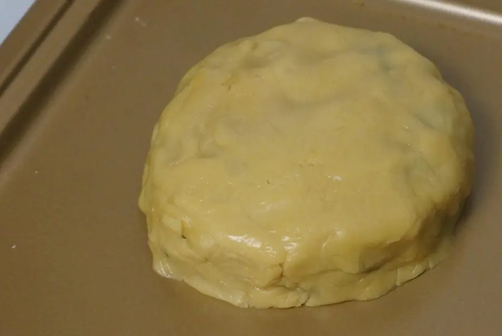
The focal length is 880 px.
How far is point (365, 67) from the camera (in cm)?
41.2
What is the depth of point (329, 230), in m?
0.37
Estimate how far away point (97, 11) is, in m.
0.50
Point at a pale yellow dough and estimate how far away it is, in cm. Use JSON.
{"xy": [307, 168], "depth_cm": 38.5}
